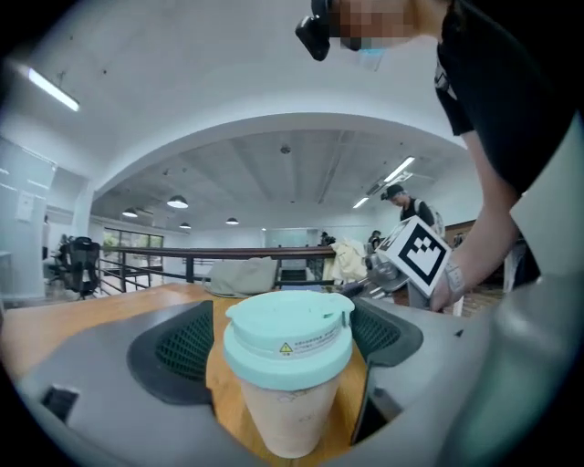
> How far from the camera would you say the spot at pixel (x=264, y=114) is? Tell me briefly.
Depth: 101.0 centimetres.
> Which is further off, the spot at pixel (x=345, y=146) or the spot at pixel (x=318, y=117)? Answer in a sentence.
The spot at pixel (x=345, y=146) sits farther back.
> depth from camera for the spot at pixel (x=352, y=233)
Answer in a sentence.
The spot at pixel (x=352, y=233) sits about 571.0 centimetres away.
> Report the depth value at the spot at pixel (x=395, y=157). Tell me briefly.
Roughly 290.8 centimetres from the viewpoint.
> From where this photo was taken, how far away is the spot at pixel (x=318, y=127)? Tell me briefly.
About 115.0 centimetres from the camera.
